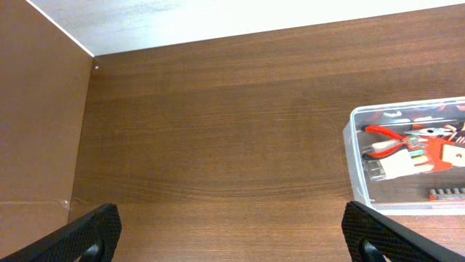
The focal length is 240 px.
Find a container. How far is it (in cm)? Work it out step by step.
Pixel: (396, 196)
Edge pixels: (404, 102), (404, 215)
Size in pixels = 215 − 102 = 113 px
Real size ≈ 21.7 cm
Distance = focal length × real size ÷ size in pixels = 240 × 21.7 ÷ 113 = 46.1 cm
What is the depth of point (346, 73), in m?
0.550
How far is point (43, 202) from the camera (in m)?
0.521
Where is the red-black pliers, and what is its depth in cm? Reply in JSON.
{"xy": [409, 144], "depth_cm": 45.5}
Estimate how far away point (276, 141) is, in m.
0.535
